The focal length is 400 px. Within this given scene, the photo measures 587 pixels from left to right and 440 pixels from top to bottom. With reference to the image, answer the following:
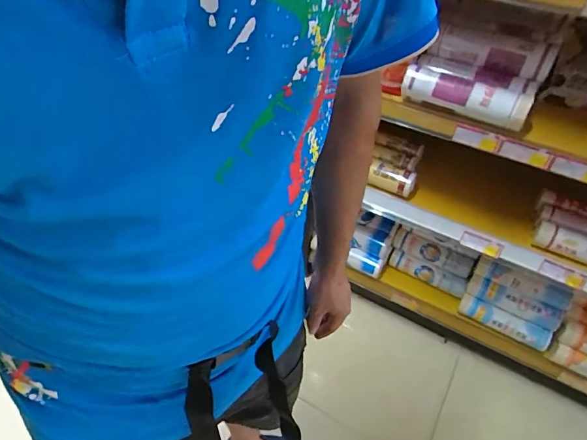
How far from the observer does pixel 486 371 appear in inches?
53.96

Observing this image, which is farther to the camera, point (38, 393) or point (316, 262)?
point (316, 262)

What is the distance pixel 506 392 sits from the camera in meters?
1.325

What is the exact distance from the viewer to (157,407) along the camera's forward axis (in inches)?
16.21

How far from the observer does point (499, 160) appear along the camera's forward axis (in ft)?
3.698

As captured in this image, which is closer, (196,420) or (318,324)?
(196,420)

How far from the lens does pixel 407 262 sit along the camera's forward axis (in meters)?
1.323

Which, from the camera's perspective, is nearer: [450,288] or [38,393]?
[38,393]

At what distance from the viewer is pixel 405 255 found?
1320 mm

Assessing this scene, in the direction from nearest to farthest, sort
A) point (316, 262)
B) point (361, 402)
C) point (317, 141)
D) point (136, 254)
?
point (136, 254), point (317, 141), point (316, 262), point (361, 402)

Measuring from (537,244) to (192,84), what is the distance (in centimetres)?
101.7

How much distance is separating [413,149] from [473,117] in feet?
0.905

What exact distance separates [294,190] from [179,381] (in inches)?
8.71

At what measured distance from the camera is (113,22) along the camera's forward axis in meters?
0.165

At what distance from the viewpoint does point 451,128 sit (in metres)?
0.841

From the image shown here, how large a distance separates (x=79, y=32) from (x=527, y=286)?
1.240m

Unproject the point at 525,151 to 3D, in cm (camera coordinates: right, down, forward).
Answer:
(46.7, -13.8, 81.6)

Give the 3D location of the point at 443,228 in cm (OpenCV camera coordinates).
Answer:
(38.5, 2.1, 104.2)

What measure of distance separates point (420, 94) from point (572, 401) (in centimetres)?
110.9

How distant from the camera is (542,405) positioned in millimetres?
1270

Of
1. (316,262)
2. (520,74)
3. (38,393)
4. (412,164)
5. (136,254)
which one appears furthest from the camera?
(412,164)

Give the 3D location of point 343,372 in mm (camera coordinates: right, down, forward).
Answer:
(154, 469, 1240)

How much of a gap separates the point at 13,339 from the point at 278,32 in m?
0.302
